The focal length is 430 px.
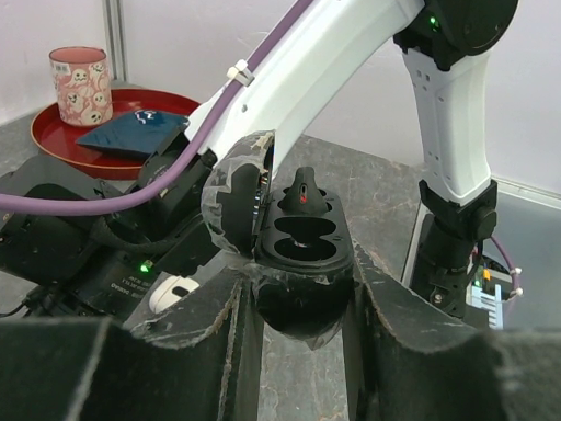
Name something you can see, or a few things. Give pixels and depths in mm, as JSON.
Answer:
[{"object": "black oval charging case", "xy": [304, 242], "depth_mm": 121}]

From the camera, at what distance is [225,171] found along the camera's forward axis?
113 millimetres

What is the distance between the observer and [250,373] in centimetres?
9.6

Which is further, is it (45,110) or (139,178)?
(45,110)

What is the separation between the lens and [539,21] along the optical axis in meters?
0.633

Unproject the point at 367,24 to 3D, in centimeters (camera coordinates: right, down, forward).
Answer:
(5.7, -12.1, 27.0)

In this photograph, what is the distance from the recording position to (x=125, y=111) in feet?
2.728

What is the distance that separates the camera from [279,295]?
10.0cm

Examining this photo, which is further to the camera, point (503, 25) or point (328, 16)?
point (503, 25)

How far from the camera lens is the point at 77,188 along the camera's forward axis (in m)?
0.261

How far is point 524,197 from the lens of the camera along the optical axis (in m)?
0.755

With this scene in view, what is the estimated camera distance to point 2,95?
77.7cm

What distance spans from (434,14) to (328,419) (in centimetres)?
35.3

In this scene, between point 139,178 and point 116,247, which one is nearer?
point 116,247

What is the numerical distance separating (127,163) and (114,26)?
428mm

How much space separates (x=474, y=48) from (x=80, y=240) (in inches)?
11.80

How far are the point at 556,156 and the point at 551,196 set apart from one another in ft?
0.253

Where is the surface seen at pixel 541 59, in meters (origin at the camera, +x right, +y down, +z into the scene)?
(0.428, -0.247, 0.660)
